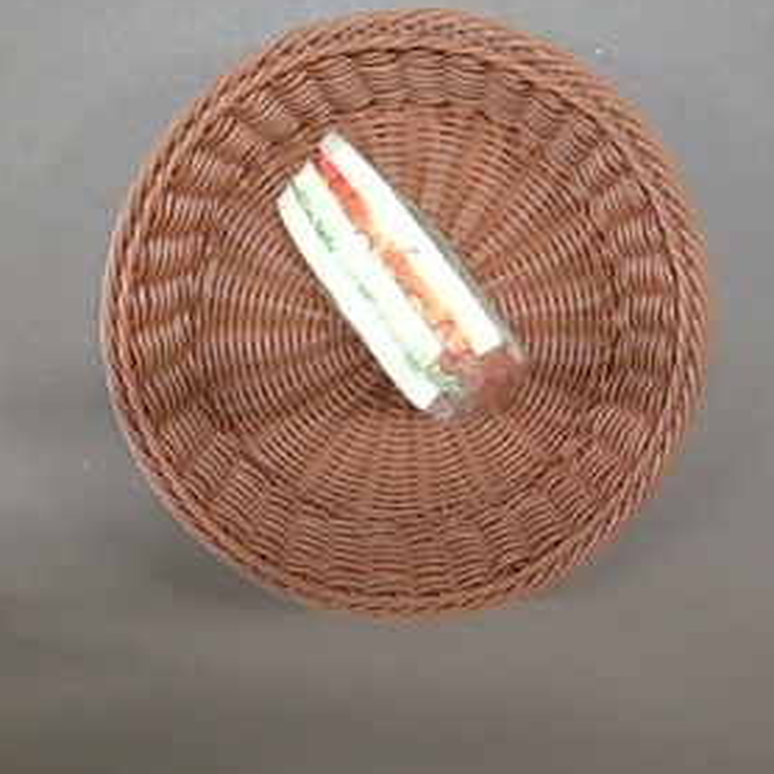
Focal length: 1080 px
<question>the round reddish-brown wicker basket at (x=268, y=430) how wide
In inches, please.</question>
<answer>I'd estimate 11.4 inches.</answer>
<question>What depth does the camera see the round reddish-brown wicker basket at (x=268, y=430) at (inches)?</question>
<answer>Around 22.7 inches.</answer>
